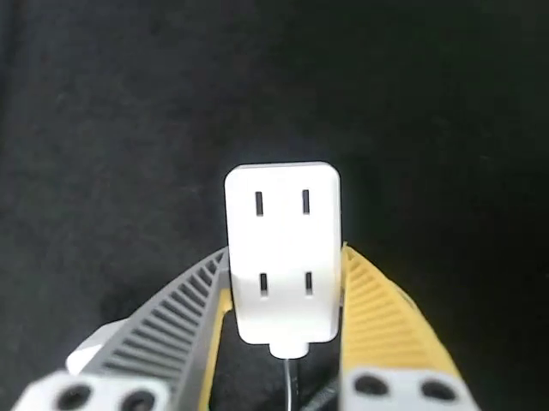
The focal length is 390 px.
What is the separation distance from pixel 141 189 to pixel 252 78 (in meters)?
0.050

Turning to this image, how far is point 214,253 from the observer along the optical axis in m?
0.128

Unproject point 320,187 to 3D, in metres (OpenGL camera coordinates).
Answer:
(0.015, 0.004, -0.104)

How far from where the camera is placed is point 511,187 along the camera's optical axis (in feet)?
0.368

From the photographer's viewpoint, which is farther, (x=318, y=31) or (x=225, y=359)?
(x=225, y=359)

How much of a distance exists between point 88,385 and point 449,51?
118 mm

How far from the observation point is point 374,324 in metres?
0.093

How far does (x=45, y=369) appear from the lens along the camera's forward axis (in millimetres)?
146

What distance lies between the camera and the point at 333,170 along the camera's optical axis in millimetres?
104

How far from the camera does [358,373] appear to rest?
78 millimetres

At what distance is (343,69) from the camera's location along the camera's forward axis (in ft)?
0.370

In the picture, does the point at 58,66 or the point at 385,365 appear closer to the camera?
the point at 385,365

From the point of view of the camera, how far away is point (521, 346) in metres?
0.120

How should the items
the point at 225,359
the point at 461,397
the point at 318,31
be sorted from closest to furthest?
the point at 461,397 → the point at 318,31 → the point at 225,359

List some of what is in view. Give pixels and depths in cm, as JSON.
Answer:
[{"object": "outlet", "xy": [283, 215], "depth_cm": 10.7}]

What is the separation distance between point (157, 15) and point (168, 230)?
66 millimetres

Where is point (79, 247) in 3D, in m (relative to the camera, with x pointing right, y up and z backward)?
(-0.064, -0.016, -0.135)

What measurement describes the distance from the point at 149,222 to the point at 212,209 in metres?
0.022
